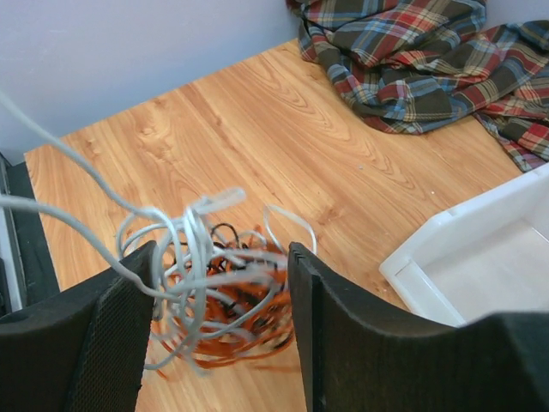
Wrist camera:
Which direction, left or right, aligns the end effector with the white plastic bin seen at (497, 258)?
right
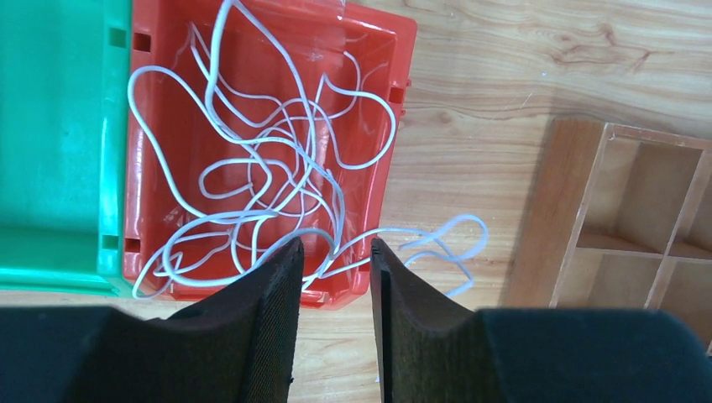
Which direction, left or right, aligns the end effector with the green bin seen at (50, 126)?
left
